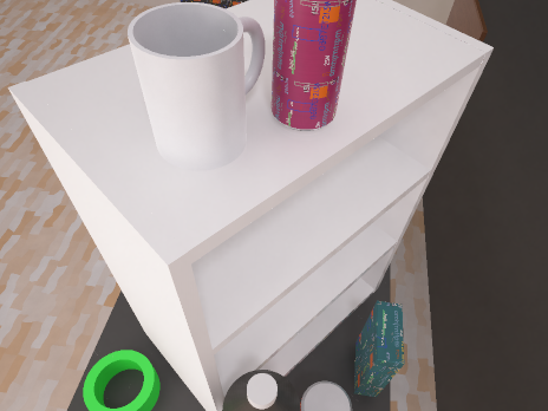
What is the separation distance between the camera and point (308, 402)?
0.56 meters

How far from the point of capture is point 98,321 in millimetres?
1419

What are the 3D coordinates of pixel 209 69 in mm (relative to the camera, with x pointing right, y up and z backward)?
(-37, 77, -238)

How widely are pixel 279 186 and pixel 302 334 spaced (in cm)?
50.9

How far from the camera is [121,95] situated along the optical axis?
34.9 cm

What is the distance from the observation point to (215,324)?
1.285 feet

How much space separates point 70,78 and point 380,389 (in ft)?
1.98

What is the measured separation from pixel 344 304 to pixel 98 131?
581 mm

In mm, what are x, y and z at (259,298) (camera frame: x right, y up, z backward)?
(-15, -95, -411)

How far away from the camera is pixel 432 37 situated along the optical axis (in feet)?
1.41

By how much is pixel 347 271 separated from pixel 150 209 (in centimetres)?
41.9

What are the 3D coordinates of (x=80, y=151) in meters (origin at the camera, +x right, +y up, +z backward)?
(-0.140, 0.038, -0.302)

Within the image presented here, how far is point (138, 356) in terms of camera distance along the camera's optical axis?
662 mm

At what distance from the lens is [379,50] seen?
0.41m

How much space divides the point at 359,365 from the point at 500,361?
0.49 meters

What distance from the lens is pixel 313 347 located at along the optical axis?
2.342 feet

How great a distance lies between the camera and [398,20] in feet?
1.48
